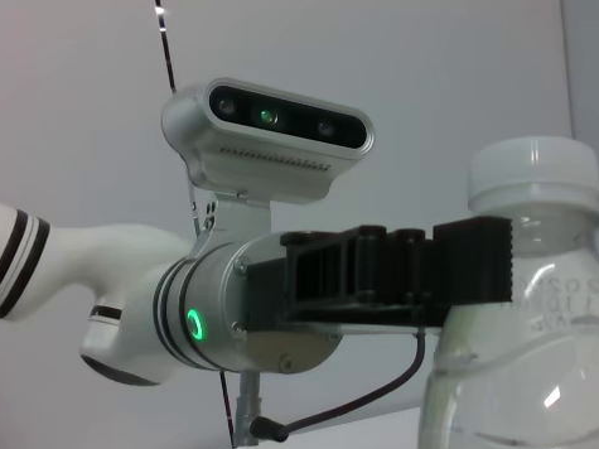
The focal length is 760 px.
> i need the depth for the surface at x=158, y=197
Measure in cm. No need to be exact.
73
> What's the depth of the surface at x=410, y=149 in this frame in cm? No need to be exact.
77
> If you measured straight from the surface at x=267, y=1 to the surface at x=526, y=122 with a ruler, what would you get in cm? No need to be exact.
29
> Give the depth of the surface at x=46, y=199 relative to the camera. Measure in cm. No need to be exact.
71
> Tell me how far into the scene the surface at x=112, y=182 sits, measured from the camera. Measure in cm. No need to be exact.
72
> Can you tell if the surface at x=267, y=1 is more than 44 centimeters away from the camera? Answer yes or no.
Yes.
> In three-dimensional space, how far apart are the surface at x=46, y=199 and the surface at x=158, y=197 in cm? No need to be exact.
10
> What is the distance between the surface at x=112, y=182 and the surface at x=469, y=44, measured point to point in cm? No need to be exact.
37
